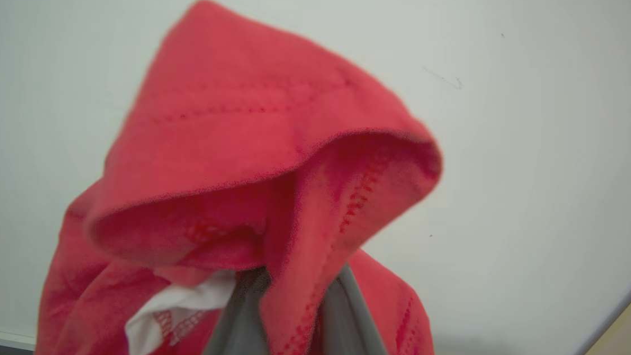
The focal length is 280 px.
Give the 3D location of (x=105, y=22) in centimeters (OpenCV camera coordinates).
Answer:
(-29.8, -22.1, 37.2)

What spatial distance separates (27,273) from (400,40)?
2.503ft

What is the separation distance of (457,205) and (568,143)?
22.8 cm

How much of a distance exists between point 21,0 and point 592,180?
101.0 cm

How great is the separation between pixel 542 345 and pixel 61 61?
1174mm

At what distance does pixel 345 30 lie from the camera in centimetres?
40.4

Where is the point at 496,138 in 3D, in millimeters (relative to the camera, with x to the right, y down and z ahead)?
(307, -66, 479)

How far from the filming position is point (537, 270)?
1.936ft

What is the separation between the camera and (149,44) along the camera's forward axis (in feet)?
1.272

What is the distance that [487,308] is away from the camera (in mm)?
600

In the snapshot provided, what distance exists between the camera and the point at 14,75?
0.369 metres

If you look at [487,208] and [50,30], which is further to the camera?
[487,208]

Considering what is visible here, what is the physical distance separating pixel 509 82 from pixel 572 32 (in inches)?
4.98

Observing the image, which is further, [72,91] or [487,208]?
[487,208]

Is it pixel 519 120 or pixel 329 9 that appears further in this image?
pixel 519 120

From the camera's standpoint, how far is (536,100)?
471 millimetres

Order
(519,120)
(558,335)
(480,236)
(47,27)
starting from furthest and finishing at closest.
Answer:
(558,335)
(480,236)
(519,120)
(47,27)

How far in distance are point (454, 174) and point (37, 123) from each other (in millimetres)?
687

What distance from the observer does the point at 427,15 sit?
1.342 ft

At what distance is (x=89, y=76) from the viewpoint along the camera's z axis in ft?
1.269

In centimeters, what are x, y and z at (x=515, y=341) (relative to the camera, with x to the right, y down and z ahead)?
(49.7, 40.7, 64.9)

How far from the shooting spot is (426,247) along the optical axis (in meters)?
0.536

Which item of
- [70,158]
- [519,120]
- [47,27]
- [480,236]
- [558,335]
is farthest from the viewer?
[558,335]
